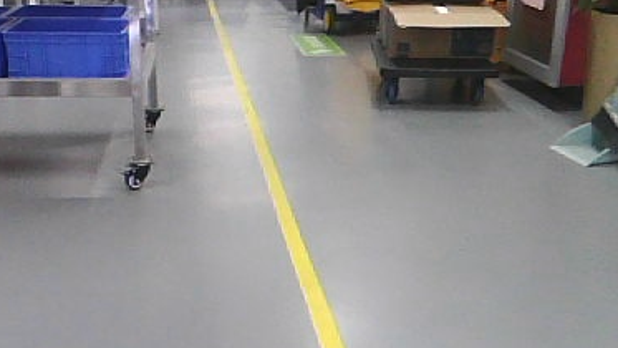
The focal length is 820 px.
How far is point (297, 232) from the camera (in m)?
2.600
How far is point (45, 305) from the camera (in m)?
2.070
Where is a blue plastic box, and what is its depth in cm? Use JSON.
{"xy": [47, 45], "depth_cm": 287.4}
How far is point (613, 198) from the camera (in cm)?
295.7
